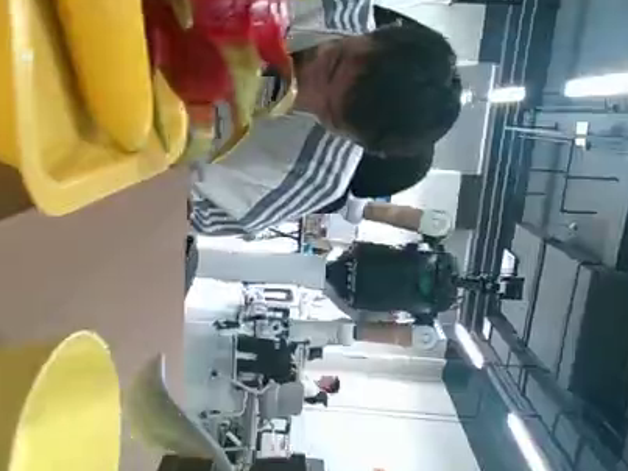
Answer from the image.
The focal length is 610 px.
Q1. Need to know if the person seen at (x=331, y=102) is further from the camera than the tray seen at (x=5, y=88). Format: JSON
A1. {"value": true}

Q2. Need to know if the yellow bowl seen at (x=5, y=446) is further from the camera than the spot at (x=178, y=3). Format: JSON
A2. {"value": false}

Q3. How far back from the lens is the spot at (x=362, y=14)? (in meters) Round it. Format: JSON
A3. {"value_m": 1.08}

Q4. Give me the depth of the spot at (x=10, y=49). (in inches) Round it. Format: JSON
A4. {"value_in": 8}

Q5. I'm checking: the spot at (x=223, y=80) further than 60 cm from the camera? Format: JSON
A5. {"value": false}

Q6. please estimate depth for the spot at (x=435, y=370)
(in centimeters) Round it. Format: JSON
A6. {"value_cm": 720}

